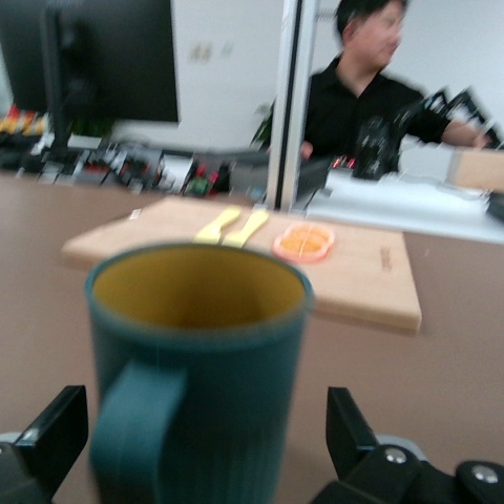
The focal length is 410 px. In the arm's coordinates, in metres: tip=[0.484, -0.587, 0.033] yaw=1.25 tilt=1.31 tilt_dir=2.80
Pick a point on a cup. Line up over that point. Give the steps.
Cup: pixel (197, 322)
Going straight down, the gripper lands at: (203, 481)
Gap right in the picture ≈ -0.006 m
Gap up in the picture ≈ 0.032 m
Picture right, in the arm's axes = (cos(yaw), sin(yaw)) = (cos(1.25), sin(1.25)) = (0.315, 0.949)
Picture up, in the arm's axes = (-sin(yaw), cos(yaw)) = (-0.949, 0.315)
Move = gap right · picture right + gap up · picture up = -0.006 · (0.315, 0.949) + 0.032 · (-0.949, 0.315) = (-0.032, 0.004) m
Target = tip + move = (0.484, -0.587) + (-0.032, 0.004) = (0.452, -0.583) m
Length of the move = √((-0.032)² + 0.004²) = 0.032 m
Lined up before moving (within 0.02 m)? 0.032 ≥ 0.02, so no
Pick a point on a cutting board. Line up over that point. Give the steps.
Cutting board: pixel (362, 282)
Going straight down, the gripper lands at: (203, 481)
Gap right in the picture ≈ 0.128 m
Gap up in the picture ≈ 0.198 m
Picture right, in the arm's axes = (cos(yaw), sin(yaw)) = (cos(1.25), sin(1.25)) = (0.315, 0.949)
Picture up, in the arm's axes = (-sin(yaw), cos(yaw)) = (-0.949, 0.315)
Move = gap right · picture right + gap up · picture up = 0.128 · (0.315, 0.949) + 0.198 · (-0.949, 0.315) = (-0.148, 0.184) m
Target = tip + move = (0.484, -0.587) + (-0.148, 0.184) = (0.336, -0.403) m
Length of the move = √((-0.148)² + 0.184²) = 0.236 m
Lined up before moving (within 0.02 m)? 0.236 ≥ 0.02, so no
